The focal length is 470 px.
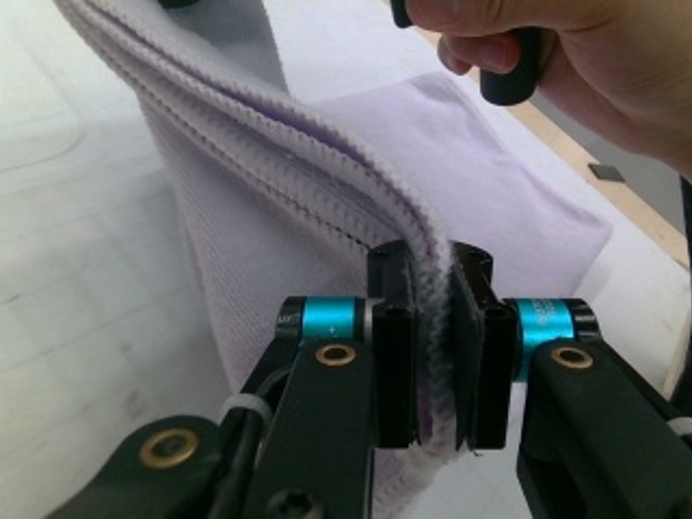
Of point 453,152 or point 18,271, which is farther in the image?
point 453,152

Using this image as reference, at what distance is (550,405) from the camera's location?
0.063 m

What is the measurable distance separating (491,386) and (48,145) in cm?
21.4

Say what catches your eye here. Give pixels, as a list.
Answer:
- towel [280,163]

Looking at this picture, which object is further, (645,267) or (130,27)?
(645,267)

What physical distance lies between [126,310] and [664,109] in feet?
0.661

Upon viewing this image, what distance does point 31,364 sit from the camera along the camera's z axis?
155 millimetres

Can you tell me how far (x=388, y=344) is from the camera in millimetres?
78

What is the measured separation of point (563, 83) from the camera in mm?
179

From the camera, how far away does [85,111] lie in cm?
23.0

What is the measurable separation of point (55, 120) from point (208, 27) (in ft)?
0.374

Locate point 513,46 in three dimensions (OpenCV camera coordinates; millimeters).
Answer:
(61, -77, 164)

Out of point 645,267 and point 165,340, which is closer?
point 165,340

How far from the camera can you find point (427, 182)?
0.995 feet

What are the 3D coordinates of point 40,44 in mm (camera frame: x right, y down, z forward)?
(-155, -109, 247)

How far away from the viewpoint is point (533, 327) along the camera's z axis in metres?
0.079

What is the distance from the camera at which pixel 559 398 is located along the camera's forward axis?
0.061 m

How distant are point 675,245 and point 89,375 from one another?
1.531 ft
